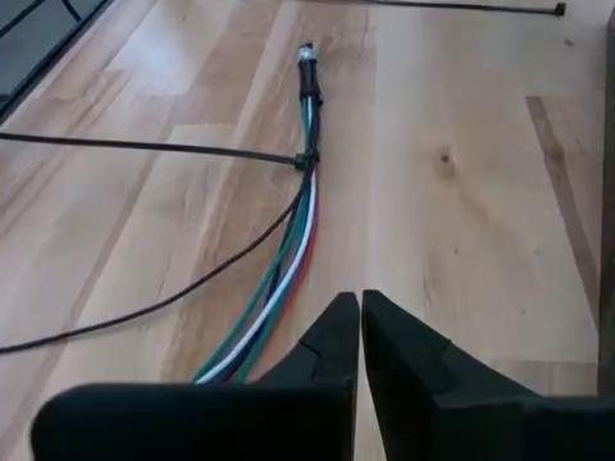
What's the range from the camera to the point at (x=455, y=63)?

27.8 centimeters

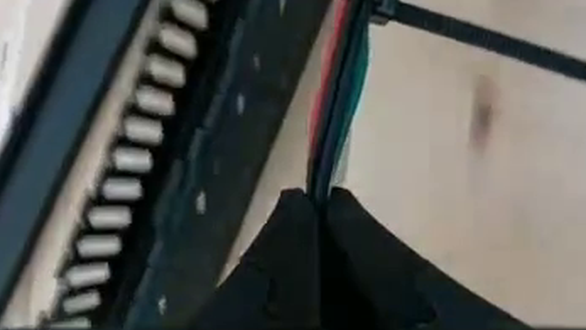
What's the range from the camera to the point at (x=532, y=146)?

19.5 centimeters

